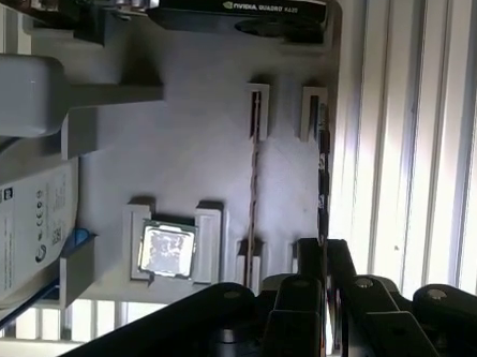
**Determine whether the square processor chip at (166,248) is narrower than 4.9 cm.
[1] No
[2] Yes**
2

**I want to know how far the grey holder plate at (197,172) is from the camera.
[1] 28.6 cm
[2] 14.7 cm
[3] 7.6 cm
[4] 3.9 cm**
1

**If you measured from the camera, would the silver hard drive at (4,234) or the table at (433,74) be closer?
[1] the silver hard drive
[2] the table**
1

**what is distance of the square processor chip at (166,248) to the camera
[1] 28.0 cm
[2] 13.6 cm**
1

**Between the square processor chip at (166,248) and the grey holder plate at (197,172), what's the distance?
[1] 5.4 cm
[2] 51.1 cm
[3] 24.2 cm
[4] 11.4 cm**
1

